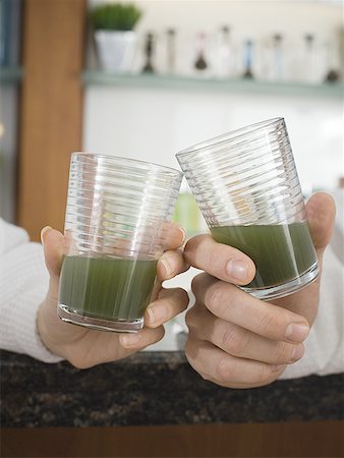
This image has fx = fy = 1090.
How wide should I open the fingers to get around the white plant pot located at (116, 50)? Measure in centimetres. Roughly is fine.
10 centimetres
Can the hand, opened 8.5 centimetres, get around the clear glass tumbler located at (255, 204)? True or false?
true
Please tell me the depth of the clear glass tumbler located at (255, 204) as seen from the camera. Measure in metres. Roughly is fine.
Maybe 0.67 metres.
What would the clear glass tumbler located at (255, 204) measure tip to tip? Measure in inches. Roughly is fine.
I'd guess 4 inches.
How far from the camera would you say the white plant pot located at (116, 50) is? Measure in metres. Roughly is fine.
Looks like 2.37 metres.
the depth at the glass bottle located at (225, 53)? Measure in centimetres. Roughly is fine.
Close to 251 centimetres.
